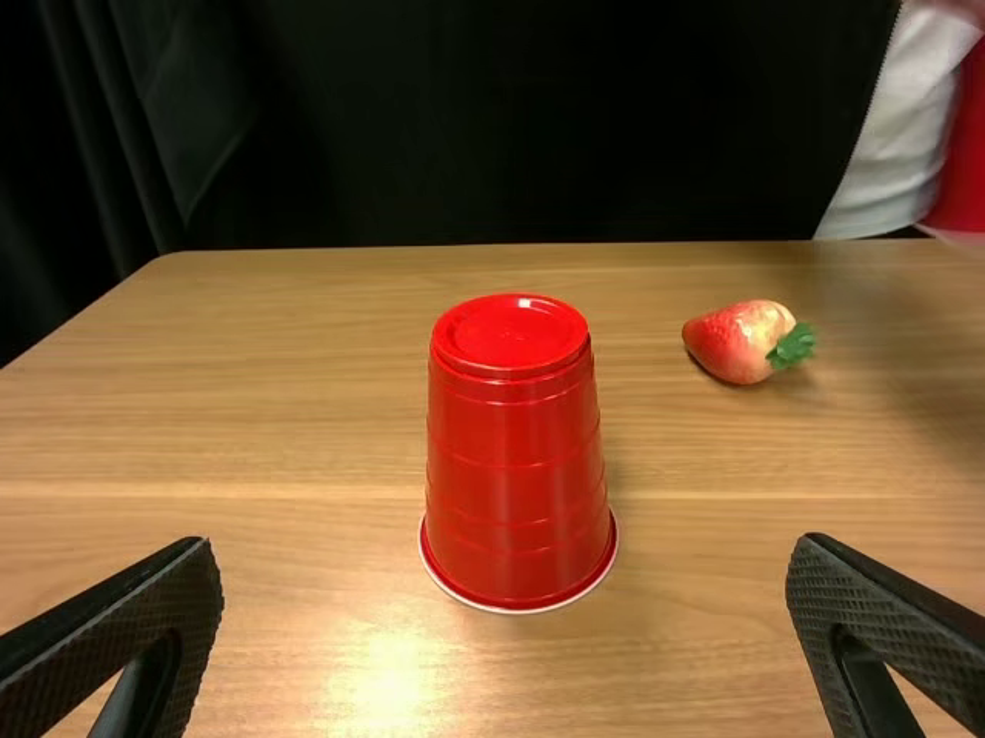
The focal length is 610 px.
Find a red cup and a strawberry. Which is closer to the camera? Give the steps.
Red cup: at (517, 526), depth ~ 23.7 cm
Strawberry: at (744, 342), depth ~ 36.8 cm
Comparison: 23.7 < 36.8
Closer: red cup
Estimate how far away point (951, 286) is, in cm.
49.5
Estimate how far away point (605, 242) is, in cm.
66.3
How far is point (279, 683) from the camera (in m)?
0.233
